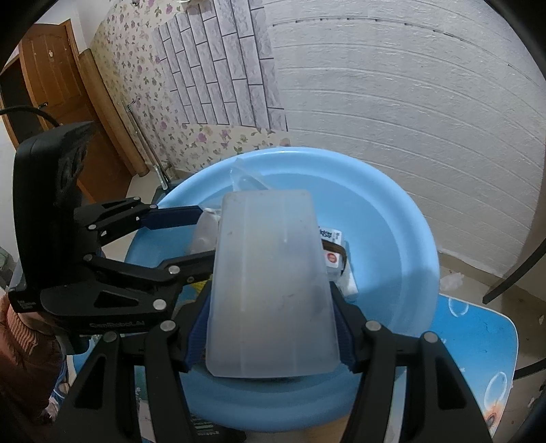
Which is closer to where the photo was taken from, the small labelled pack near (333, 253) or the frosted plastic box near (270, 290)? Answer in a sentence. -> Of the small labelled pack near (333, 253) and the frosted plastic box near (270, 290), the one in front from the camera's view is the frosted plastic box.
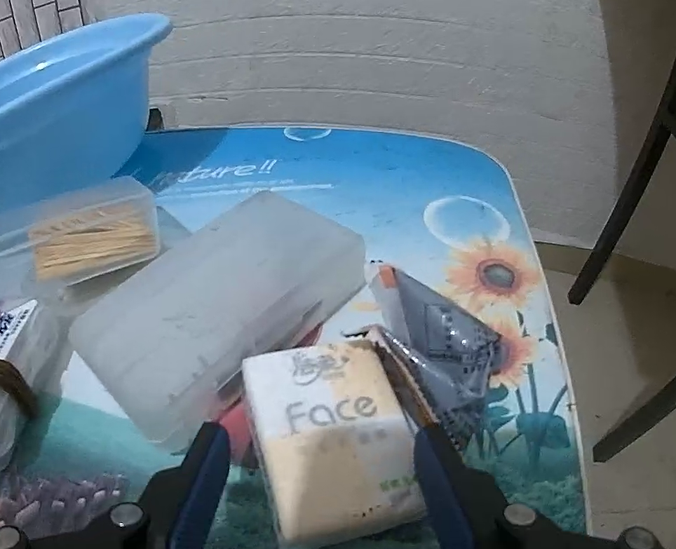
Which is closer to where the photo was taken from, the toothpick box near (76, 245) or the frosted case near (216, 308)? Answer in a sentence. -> Of the toothpick box near (76, 245) and the frosted case near (216, 308), the one in front from the camera's view is the frosted case.
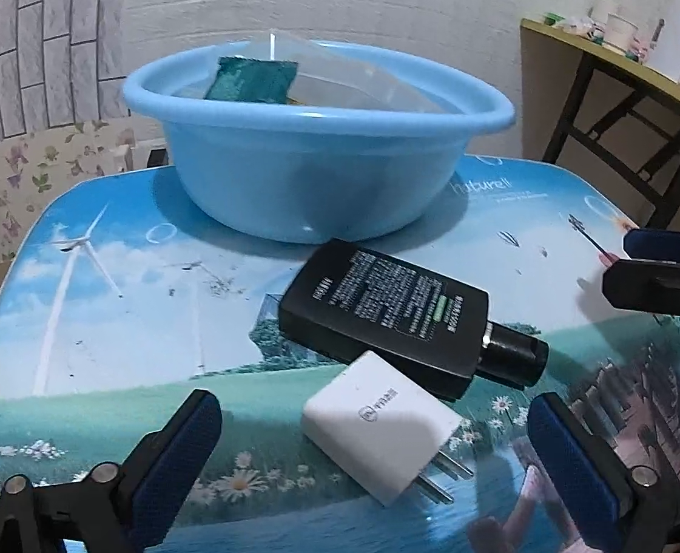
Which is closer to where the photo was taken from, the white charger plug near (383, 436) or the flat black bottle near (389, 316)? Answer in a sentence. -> Of the white charger plug near (383, 436) and the flat black bottle near (389, 316), the one in front from the camera's view is the white charger plug.
